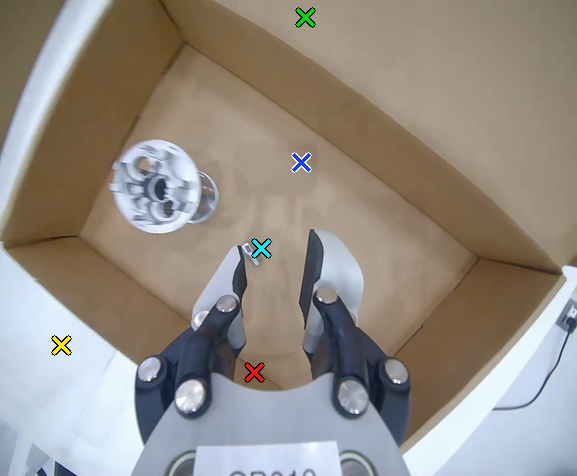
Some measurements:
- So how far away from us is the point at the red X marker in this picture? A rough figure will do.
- Approx. 20 cm.
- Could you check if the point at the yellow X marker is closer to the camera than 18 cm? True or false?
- False.
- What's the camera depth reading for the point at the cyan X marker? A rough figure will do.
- Approx. 19 cm.
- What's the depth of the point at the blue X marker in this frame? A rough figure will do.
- Approx. 18 cm.
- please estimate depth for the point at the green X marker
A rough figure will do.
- Approx. 10 cm.
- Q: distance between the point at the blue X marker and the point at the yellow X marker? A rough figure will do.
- Approx. 33 cm.
